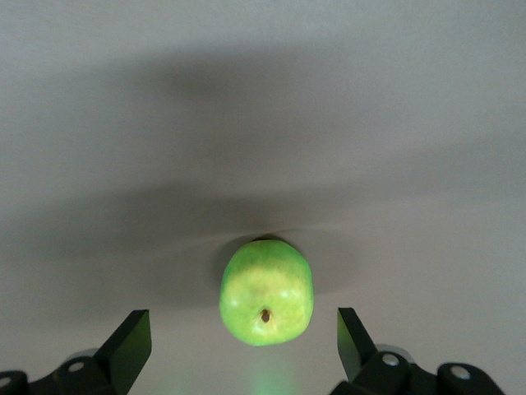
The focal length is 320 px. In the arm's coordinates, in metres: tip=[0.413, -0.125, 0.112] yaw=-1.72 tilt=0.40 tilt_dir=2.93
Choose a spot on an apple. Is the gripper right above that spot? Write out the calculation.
Apple: pixel (267, 291)
Going straight down, the gripper lands at: (253, 203)
Offset right in the picture ≈ 0.011 m
Offset up in the picture ≈ -0.043 m
Picture right, in the arm's axes = (cos(yaw), sin(yaw)) = (cos(-1.72), sin(-1.72)) = (-0.149, -0.989)
Picture up, in the arm's axes = (-sin(yaw), cos(yaw)) = (0.989, -0.149)
Move = offset right × picture right + offset up × picture up = 0.011 × (-0.149, -0.989) + (-0.043) × (0.989, -0.149) = (-0.044, -0.004) m
New position = tip + move = (0.413, -0.125) + (-0.044, -0.004) = (0.369, -0.129) m
Distance to move = √((-0.044)² + (-0.004)²) = 0.044 m
Lined up (within 0.02 m)? 0.044 ≥ 0.02, so no
